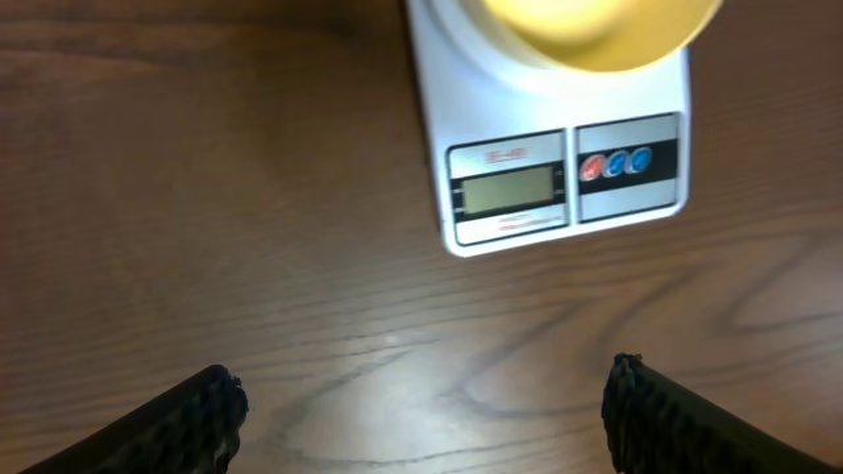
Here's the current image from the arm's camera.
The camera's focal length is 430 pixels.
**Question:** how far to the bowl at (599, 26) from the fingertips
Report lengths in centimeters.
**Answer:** around 19.8cm

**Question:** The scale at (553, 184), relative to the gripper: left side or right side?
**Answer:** right

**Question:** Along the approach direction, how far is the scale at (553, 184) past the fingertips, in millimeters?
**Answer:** around 157mm

